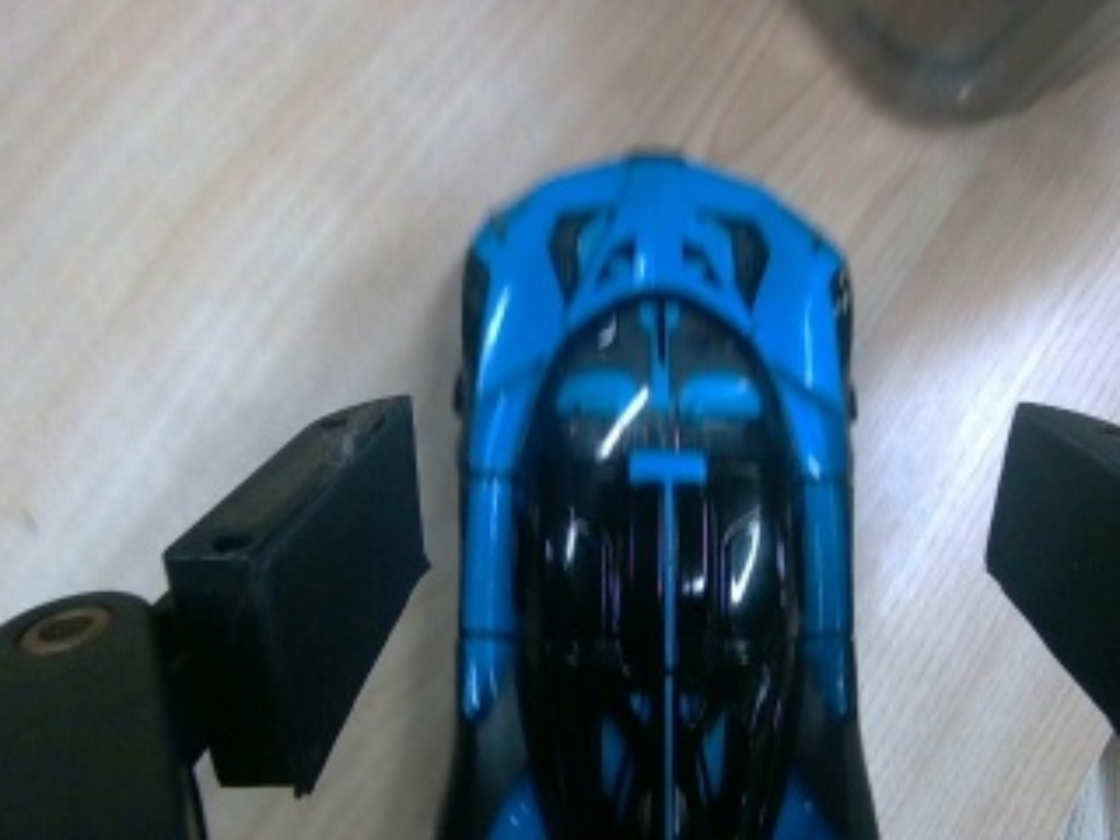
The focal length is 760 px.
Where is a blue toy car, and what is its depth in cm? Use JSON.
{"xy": [659, 708], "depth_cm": 10.6}
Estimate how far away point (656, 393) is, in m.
0.120
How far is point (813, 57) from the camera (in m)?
0.166
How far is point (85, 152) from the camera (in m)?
0.152
